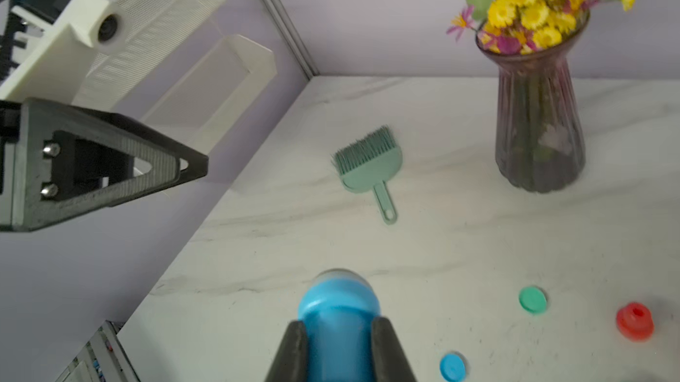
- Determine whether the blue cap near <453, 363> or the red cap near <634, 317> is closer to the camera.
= red cap
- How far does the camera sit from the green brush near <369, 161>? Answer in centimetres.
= 60.0
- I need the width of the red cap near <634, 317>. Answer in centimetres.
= 3.1
